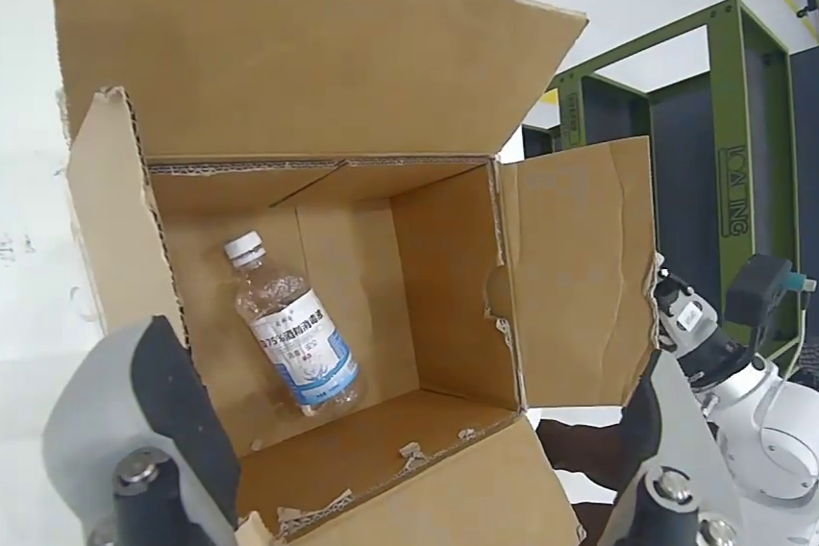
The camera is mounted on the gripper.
In image terms, the vertical direction the blue-and-white label must move to reach the cardboard box at pixel x=329, y=100 is up.
Shifting the cardboard box at pixel x=329, y=100 onto where the cap at pixel x=252, y=241 is means going, along the camera's axes, 73 millimetres to the left, 63 millimetres down and 84 millimetres forward.
